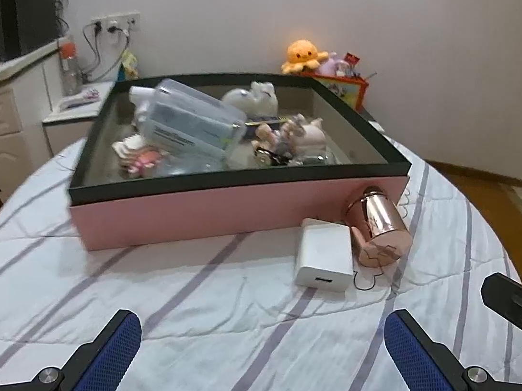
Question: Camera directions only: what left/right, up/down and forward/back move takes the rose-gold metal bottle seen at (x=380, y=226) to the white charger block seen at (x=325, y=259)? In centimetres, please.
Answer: left: 4.4 / down: 2.3 / back: 0.5

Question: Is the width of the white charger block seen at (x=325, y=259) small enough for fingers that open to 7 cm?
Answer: yes

